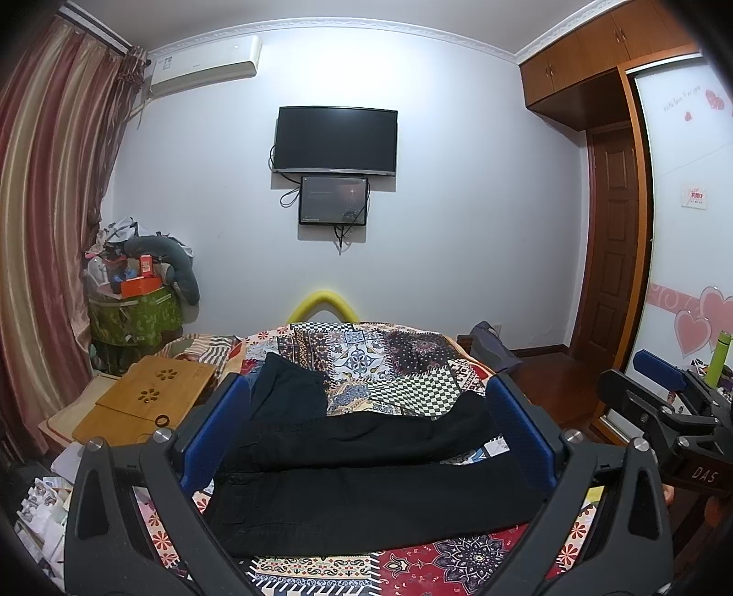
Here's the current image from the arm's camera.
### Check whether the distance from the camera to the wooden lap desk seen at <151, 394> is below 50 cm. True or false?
false

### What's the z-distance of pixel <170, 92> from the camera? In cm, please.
123.1 cm

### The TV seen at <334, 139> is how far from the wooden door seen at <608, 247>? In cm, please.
217.0 cm

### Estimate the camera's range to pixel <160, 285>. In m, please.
1.353 m

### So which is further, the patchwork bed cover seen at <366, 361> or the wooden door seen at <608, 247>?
the wooden door

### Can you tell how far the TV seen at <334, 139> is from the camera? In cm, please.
145.2 cm

